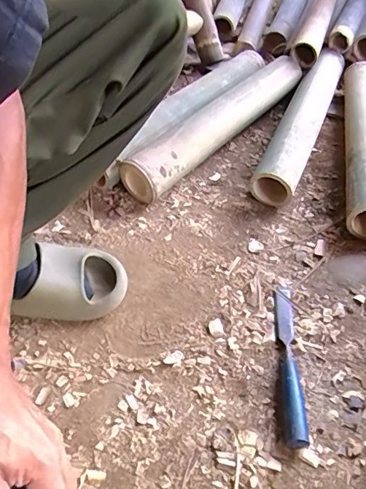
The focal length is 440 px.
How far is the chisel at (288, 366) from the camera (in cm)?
56.8
